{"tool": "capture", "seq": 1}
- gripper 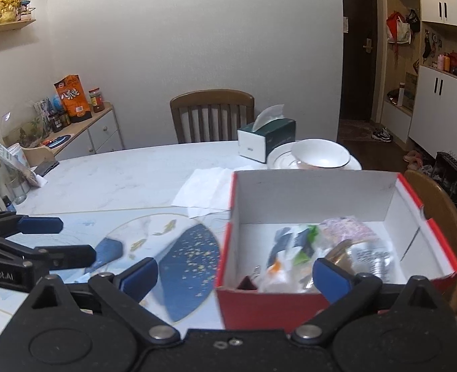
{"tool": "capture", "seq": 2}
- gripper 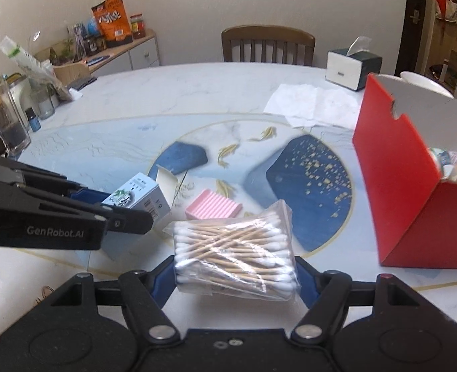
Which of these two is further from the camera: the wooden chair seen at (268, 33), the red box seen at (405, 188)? the wooden chair
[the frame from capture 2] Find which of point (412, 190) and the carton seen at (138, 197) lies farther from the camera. the carton seen at (138, 197)
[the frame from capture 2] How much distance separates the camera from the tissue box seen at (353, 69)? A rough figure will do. 0.4m
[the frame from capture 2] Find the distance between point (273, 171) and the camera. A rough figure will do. 0.3m
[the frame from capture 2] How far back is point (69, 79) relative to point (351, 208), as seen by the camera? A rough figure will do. 0.4m
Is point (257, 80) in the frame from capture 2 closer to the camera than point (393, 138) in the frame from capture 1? yes
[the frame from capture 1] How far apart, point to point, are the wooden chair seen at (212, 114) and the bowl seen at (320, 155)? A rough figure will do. 0.9m
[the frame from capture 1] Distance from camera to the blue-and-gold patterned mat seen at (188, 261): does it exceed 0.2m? yes
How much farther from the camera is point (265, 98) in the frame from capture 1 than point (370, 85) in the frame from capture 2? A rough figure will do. 1.0m
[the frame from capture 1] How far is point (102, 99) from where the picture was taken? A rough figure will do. 1.2m
